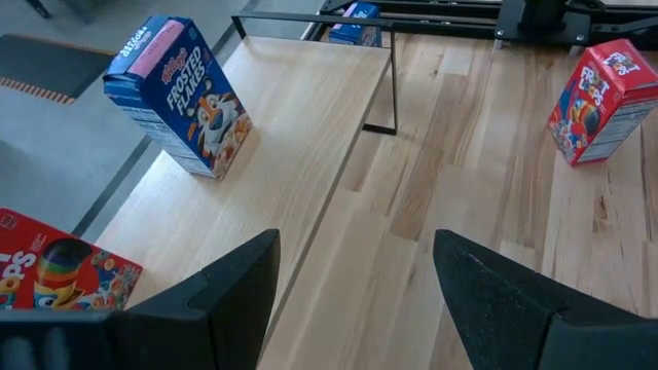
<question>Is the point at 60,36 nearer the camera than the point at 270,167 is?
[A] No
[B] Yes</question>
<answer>A</answer>
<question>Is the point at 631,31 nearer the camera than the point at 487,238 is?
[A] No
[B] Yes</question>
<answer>A</answer>
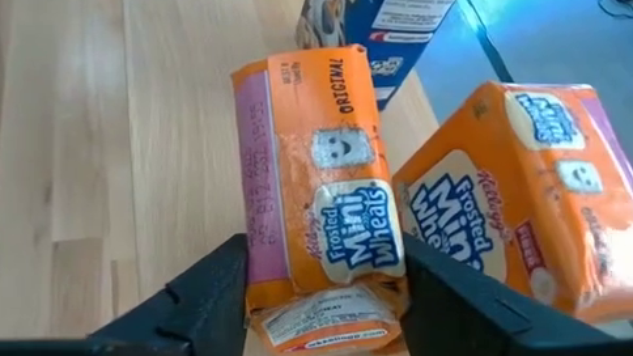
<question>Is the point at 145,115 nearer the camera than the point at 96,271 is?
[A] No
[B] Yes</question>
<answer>B</answer>
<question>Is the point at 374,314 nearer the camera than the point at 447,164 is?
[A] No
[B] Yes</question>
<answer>B</answer>
